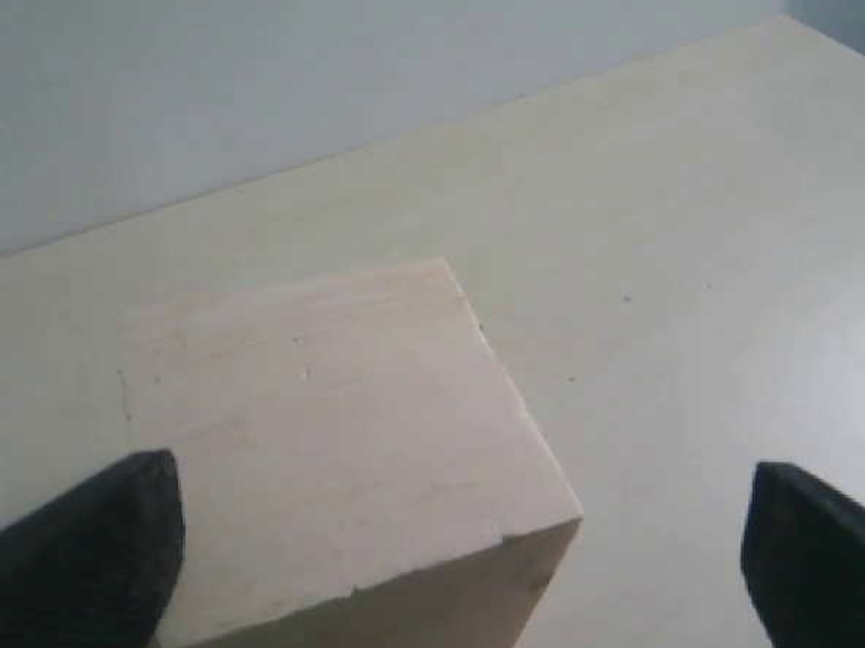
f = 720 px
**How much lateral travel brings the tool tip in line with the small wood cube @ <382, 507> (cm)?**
left by 1.7

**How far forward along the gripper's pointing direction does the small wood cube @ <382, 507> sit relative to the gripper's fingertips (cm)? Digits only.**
1.1

